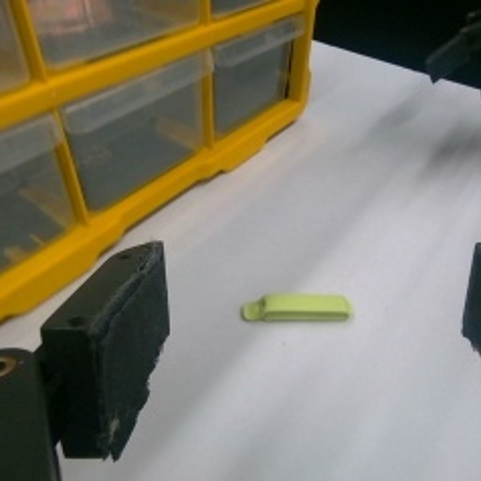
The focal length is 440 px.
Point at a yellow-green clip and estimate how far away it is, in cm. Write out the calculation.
Pixel: (296, 308)
Edge pixels: (243, 307), (350, 307)
Span in pixels = 350 - 243 = 107 px
Physical span: about 6.7 cm
Distance from the camera = focal length * physical span / span in pixels = 440 * 6.7 / 107 = 27.6 cm
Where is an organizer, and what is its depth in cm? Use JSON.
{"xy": [132, 93], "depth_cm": 25.9}
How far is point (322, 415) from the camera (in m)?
0.234
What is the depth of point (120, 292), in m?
0.078
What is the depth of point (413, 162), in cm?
41.6
